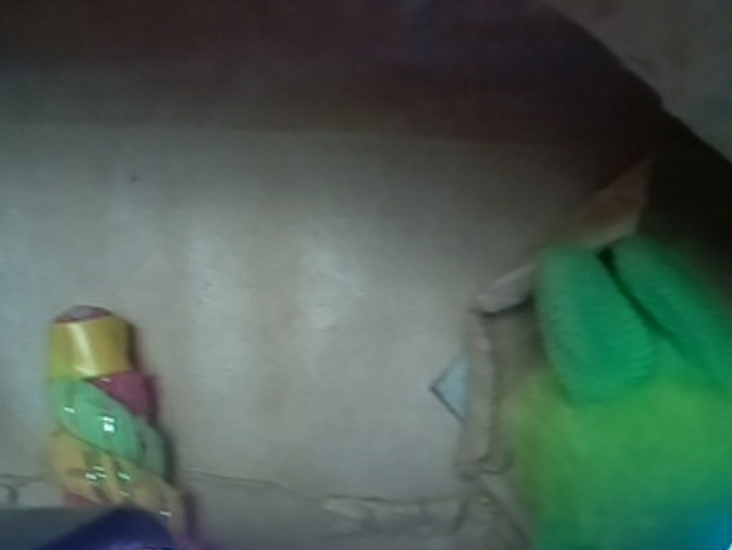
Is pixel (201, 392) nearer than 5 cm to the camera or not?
Nope
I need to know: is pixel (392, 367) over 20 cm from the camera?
Nope
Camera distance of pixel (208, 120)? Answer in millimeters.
Close to 129 mm.
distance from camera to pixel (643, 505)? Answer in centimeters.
Maybe 8.2 cm.
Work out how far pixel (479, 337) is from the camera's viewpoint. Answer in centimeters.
Roughly 11.5 cm.
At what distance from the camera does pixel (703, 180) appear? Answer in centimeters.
About 11.7 cm from the camera.
